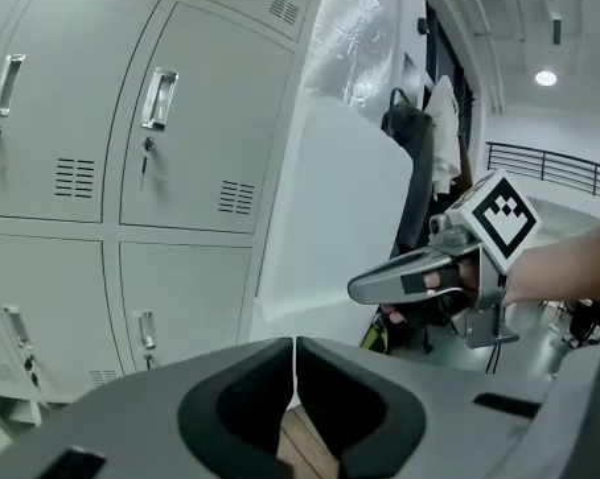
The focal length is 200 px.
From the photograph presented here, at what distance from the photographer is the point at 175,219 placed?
1.097 ft

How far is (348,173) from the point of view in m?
0.482

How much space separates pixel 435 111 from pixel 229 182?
1.233 m

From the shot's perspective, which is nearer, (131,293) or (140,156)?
(140,156)

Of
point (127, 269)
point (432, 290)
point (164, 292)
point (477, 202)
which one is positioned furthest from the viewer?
point (164, 292)

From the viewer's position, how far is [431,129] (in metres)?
0.877

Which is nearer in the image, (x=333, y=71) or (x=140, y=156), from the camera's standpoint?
(x=140, y=156)

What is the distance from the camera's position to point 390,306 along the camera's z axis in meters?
0.212

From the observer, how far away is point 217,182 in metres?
0.362

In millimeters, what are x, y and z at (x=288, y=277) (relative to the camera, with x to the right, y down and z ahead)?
(-27, 92, 474)

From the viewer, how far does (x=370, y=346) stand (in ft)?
2.510

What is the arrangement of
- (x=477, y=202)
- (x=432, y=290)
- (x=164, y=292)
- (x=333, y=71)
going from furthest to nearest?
(x=333, y=71)
(x=164, y=292)
(x=432, y=290)
(x=477, y=202)

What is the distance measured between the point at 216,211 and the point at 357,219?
37.5 centimetres

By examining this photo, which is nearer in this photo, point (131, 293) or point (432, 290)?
point (432, 290)

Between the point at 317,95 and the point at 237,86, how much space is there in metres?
0.165

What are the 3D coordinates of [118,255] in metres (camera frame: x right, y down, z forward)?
(-0.330, 0.029, 0.287)

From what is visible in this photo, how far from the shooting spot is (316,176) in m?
0.429

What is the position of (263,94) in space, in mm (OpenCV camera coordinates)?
(-73, -301, 357)

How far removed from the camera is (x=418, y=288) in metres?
0.165

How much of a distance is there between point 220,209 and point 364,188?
0.378 meters

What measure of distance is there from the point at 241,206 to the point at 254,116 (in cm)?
18.7

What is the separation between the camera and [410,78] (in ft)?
4.406

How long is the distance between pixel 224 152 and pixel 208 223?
0.143 m
